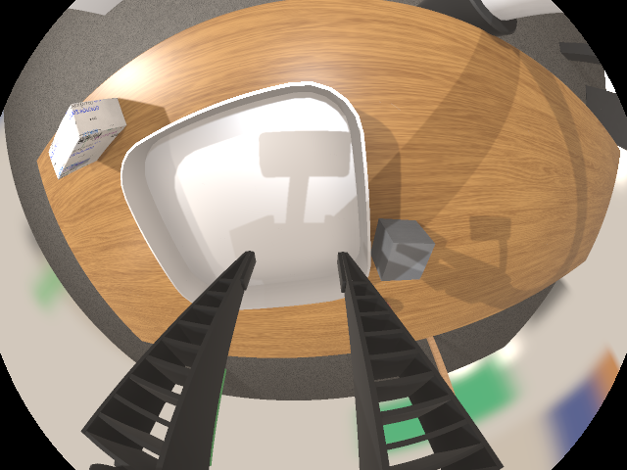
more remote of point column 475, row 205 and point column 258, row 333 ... point column 258, row 333
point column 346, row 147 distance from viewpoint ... 17cm
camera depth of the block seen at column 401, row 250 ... 18cm
